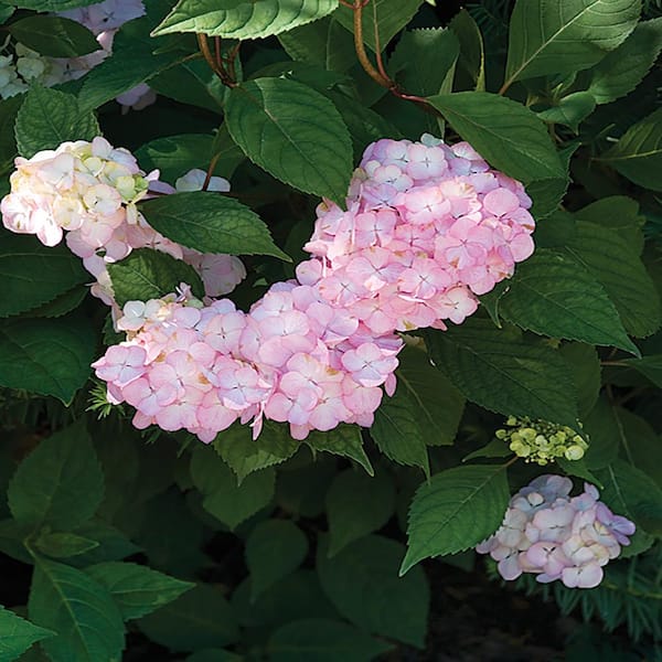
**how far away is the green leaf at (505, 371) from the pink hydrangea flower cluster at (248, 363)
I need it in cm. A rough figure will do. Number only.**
20

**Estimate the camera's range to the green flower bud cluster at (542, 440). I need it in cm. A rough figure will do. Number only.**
115

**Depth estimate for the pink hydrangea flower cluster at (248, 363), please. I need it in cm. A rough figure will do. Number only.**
101

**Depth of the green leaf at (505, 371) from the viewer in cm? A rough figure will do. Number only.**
112

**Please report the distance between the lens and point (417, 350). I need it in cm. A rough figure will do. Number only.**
121

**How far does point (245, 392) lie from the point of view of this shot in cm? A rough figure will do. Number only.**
99

